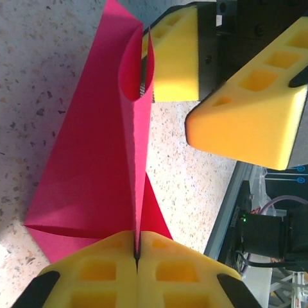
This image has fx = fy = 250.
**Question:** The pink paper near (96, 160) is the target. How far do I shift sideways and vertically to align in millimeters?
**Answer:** Left by 18 mm, then up by 22 mm

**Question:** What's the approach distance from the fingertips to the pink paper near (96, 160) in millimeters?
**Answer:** Around 25 mm

